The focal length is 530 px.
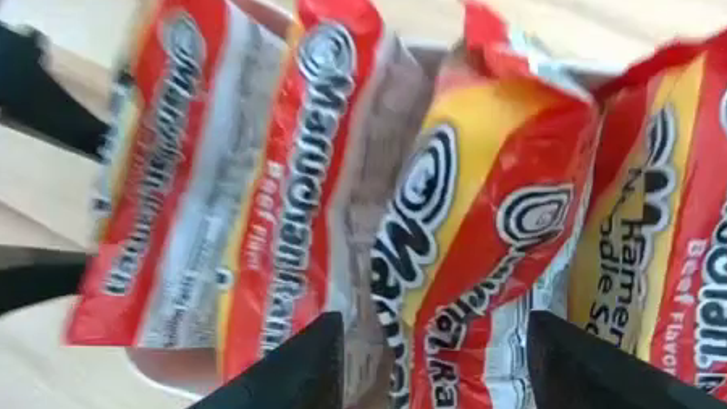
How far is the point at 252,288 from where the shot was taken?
0.14 m

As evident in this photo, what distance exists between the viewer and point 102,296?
169mm

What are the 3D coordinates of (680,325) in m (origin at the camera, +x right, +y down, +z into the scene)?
(0.075, 0.028, 0.117)

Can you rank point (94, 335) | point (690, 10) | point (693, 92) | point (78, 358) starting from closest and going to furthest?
1. point (693, 92)
2. point (94, 335)
3. point (690, 10)
4. point (78, 358)

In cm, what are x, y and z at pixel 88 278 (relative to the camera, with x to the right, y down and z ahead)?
(-8.7, 2.4, 16.8)

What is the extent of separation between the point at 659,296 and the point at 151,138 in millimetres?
156

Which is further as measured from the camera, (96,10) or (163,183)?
(96,10)

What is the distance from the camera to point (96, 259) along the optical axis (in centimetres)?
16.9

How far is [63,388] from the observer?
289mm

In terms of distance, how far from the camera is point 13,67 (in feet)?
0.57

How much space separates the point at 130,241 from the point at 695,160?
0.16 meters

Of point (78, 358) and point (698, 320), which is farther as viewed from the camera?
point (78, 358)

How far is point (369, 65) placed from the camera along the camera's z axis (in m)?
0.14

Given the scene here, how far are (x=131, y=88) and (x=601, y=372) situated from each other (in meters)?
0.16

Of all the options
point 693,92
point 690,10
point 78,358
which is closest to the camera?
point 693,92

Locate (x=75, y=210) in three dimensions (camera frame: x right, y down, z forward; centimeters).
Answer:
(-15.7, 0.4, 29.3)

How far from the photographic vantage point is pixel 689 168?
114 mm

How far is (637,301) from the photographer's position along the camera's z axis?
12.1 cm

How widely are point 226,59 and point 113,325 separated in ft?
0.30

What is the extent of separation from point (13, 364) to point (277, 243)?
0.25 metres

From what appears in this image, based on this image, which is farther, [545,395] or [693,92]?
[693,92]

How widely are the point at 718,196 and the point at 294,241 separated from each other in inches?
4.07

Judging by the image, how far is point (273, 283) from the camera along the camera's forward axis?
144 millimetres
